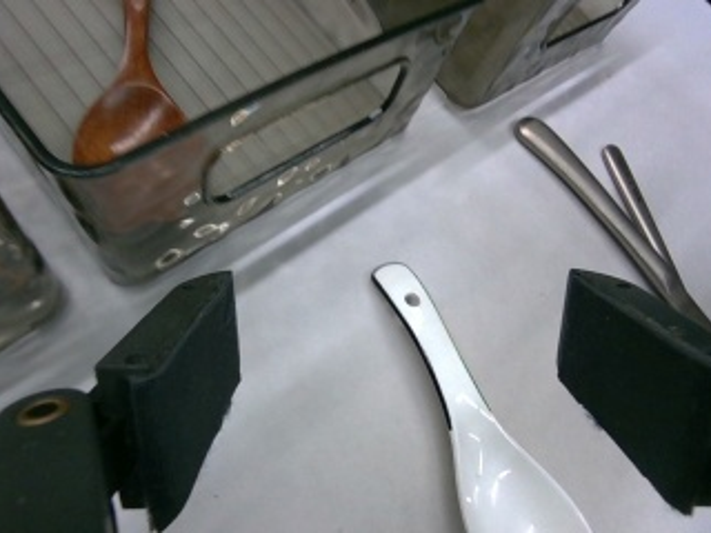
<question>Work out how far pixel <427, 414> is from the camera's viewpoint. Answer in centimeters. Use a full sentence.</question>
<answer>From the look of it, pixel <427, 414> is 18.2 cm from the camera.</answer>
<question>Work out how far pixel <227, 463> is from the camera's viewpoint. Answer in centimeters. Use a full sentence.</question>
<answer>The range from the camera to pixel <227, 463> is 15.8 cm.</answer>
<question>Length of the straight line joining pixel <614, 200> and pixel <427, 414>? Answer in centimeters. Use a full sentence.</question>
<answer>A straight line from pixel <614, 200> to pixel <427, 414> would be 15.2 cm long.</answer>
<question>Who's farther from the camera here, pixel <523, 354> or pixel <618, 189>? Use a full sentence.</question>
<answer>Of pixel <523, 354> and pixel <618, 189>, the more distant from the viewpoint is pixel <618, 189>.</answer>
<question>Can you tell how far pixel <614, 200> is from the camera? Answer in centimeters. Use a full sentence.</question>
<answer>The camera is separated from pixel <614, 200> by 24.5 cm.</answer>
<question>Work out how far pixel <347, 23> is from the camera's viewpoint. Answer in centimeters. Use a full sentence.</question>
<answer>Pixel <347, 23> appears at a camera distance of 24.9 cm.</answer>
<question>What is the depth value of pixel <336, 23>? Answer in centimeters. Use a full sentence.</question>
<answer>From the lens, pixel <336, 23> is about 24.6 cm away.</answer>
